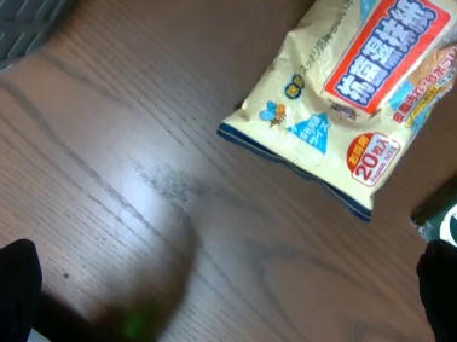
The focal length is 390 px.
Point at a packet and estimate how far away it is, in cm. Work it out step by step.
Pixel: (331, 116)
Edges: (315, 1), (446, 91)
Size in pixels = sqrt((446 - 315)^2 + (91 - 1)^2) = 159 px
True size: about 11.0 cm
Distance from the camera = focal length * true size / size in pixels = 390 * 11.0 / 159 = 27.0 cm
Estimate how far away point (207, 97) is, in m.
0.317
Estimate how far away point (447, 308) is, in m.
0.079
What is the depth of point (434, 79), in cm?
26.4
